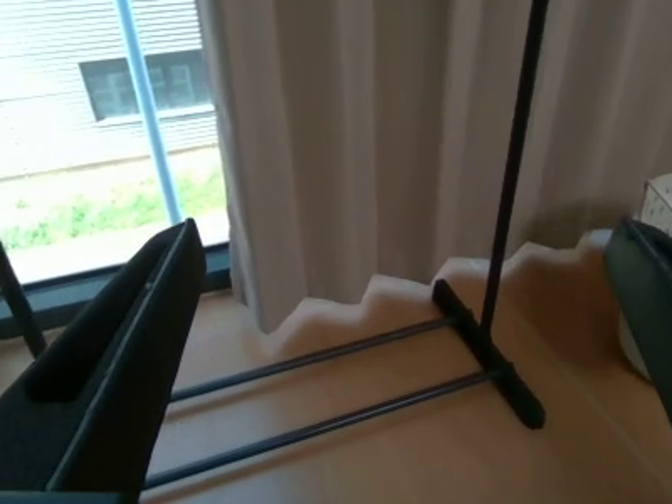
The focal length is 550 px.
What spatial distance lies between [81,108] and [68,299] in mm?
408

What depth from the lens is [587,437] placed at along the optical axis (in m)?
0.976

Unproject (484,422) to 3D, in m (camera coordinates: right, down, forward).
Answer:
(0.280, 0.320, 1.016)

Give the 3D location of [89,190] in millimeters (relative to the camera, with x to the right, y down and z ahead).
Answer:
(-520, -130, 1205)

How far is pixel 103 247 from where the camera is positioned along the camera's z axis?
1.274m

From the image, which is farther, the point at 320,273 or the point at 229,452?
the point at 320,273

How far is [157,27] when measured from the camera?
1.083 m

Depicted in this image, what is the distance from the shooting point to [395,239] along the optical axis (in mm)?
1254

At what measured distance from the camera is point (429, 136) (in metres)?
1.113

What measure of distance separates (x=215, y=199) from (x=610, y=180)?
95.9 centimetres

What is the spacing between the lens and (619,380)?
1080mm

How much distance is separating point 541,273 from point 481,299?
204 millimetres

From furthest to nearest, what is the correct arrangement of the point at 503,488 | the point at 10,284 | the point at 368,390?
the point at 368,390 > the point at 503,488 > the point at 10,284

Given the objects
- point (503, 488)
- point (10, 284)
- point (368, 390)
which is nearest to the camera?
point (10, 284)

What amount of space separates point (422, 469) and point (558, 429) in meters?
0.272

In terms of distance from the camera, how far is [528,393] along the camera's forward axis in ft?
3.357

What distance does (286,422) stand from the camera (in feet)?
3.399

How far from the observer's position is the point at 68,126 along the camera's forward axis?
1130mm

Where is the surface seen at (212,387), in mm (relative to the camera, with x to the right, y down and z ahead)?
(-237, 263, 1082)

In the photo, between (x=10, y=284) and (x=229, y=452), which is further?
(x=229, y=452)

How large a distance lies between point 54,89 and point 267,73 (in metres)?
0.440

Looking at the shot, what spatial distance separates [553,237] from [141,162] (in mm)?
989
